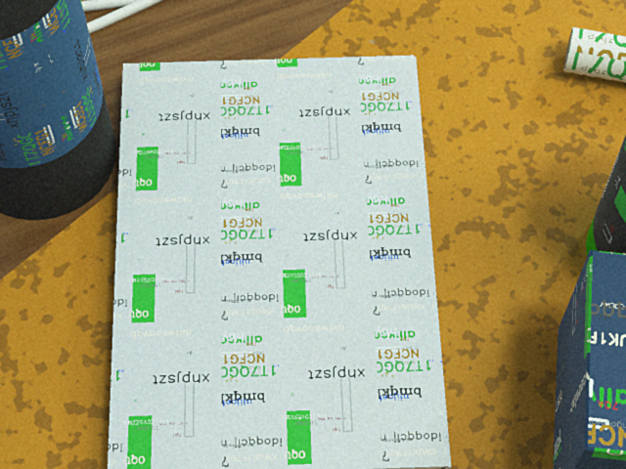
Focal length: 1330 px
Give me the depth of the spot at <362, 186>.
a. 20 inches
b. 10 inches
a. 20 inches
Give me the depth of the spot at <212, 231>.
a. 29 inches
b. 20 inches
b. 20 inches
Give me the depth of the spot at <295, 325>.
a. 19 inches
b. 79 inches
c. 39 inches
a. 19 inches
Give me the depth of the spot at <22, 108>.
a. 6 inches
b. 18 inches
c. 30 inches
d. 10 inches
b. 18 inches
